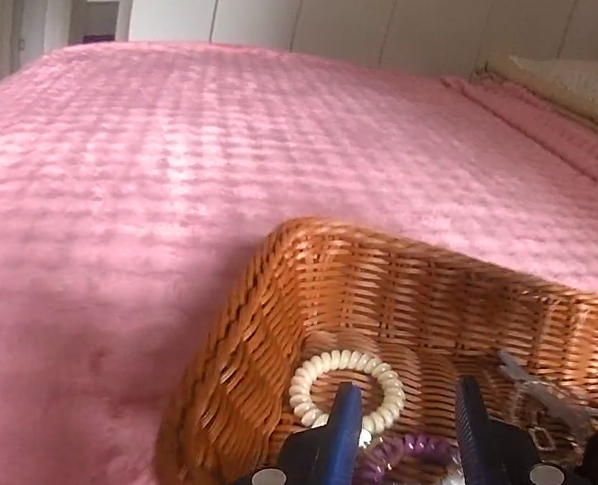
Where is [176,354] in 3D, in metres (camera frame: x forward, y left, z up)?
(0.234, 0.069, -0.058)

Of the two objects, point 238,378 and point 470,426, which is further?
point 238,378

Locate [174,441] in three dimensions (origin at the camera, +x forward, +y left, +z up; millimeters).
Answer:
(131, 43, -61)

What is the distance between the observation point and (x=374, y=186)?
457 mm

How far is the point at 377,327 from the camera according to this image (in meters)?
0.257

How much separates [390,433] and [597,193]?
64.9cm

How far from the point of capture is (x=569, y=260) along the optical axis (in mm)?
398

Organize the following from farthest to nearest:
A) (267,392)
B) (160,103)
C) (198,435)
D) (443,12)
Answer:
(443,12)
(160,103)
(267,392)
(198,435)

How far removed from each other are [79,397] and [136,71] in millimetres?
720

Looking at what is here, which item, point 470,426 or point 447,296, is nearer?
point 470,426

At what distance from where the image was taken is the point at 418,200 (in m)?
0.447

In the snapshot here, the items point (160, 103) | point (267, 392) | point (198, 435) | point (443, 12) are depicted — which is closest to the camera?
point (198, 435)

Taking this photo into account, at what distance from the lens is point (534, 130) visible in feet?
2.864

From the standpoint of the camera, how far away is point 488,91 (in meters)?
1.150

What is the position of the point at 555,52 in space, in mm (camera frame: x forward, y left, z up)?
(1938, -1274, 1052)

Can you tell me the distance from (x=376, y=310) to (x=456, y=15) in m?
2.001

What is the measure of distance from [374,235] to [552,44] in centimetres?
230.7

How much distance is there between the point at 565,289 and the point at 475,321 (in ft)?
0.197

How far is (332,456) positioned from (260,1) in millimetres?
1905

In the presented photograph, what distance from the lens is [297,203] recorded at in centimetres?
39.9

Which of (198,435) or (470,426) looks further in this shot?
(198,435)

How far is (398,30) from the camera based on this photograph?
5.979ft

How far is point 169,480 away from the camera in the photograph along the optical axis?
12.0cm
